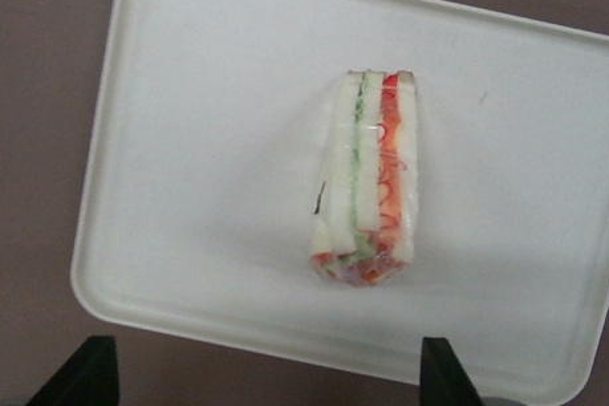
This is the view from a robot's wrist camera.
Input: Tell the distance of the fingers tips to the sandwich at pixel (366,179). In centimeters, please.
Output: The sandwich at pixel (366,179) is 15.9 cm away.
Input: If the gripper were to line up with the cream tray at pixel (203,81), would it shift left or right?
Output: Left!
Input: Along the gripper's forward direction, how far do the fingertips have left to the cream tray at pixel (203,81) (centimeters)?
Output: Approx. 21.0 cm.
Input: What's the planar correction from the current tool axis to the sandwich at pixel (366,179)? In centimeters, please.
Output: Shift 4.6 cm right and 2.8 cm up.
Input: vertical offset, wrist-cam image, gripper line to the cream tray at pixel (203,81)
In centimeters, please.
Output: Offset is 8.7 cm up.
